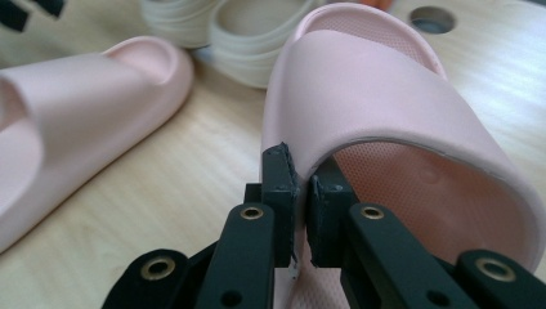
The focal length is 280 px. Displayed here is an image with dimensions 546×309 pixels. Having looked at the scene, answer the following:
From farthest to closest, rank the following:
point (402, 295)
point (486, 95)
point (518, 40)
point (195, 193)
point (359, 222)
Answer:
1. point (518, 40)
2. point (486, 95)
3. point (195, 193)
4. point (359, 222)
5. point (402, 295)

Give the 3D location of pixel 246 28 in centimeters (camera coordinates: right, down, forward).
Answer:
(-2.3, -11.7, 25.9)

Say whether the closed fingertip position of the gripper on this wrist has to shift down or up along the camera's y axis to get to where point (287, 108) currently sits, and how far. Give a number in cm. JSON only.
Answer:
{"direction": "up", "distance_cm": 2.8}

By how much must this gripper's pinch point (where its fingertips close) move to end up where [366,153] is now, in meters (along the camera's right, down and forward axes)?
(0.043, -0.009, 0.042)

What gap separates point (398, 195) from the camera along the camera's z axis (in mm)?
141

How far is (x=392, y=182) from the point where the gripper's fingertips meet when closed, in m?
0.061

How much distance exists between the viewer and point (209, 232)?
0.211 m

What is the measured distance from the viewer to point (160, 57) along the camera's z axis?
264mm

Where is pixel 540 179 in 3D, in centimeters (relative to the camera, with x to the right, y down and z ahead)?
(20.6, 1.9, 21.3)

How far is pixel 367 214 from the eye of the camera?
7.3cm

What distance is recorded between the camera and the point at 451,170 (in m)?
0.119

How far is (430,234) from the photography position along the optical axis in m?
0.129

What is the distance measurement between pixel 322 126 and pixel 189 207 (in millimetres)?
162

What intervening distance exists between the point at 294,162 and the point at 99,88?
0.186m

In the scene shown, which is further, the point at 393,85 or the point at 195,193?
the point at 195,193

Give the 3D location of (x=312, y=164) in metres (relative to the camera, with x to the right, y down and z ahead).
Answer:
(0.013, 0.003, 0.089)

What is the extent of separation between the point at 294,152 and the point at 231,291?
55mm

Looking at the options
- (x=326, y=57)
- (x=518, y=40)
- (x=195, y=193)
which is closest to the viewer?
(x=326, y=57)

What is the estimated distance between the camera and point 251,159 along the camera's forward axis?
0.786ft

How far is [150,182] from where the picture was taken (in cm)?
23.6

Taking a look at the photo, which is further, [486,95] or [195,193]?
[486,95]

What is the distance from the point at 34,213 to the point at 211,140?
148 mm

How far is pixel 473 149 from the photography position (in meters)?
0.082

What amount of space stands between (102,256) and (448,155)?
0.232m

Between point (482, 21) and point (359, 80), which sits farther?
point (482, 21)

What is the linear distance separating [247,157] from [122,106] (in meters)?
0.109

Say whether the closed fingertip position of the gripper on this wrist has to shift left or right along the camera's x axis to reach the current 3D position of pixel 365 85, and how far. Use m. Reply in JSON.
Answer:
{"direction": "right", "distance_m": 0.024}
